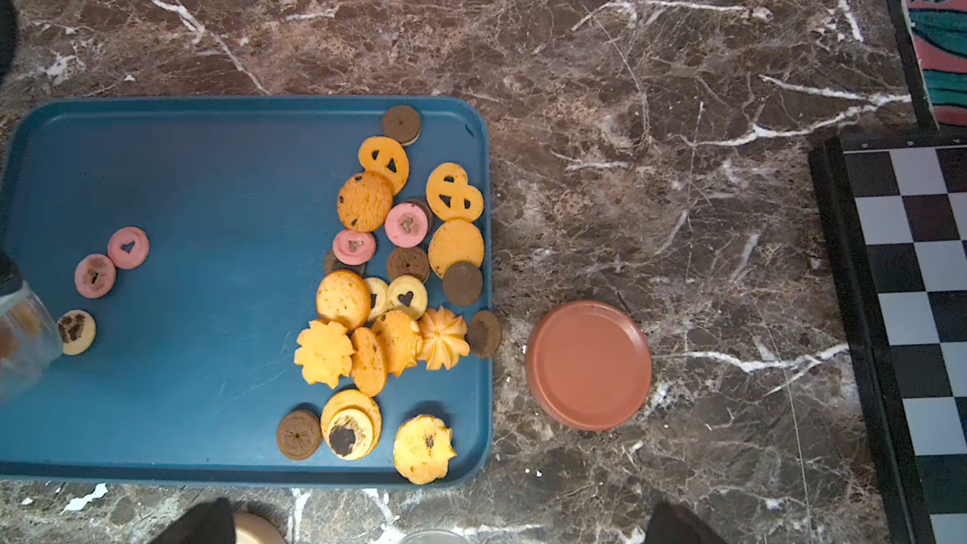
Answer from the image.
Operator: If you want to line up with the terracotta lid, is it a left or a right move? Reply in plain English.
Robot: Should be right.
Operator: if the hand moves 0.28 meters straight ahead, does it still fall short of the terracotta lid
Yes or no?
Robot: No.
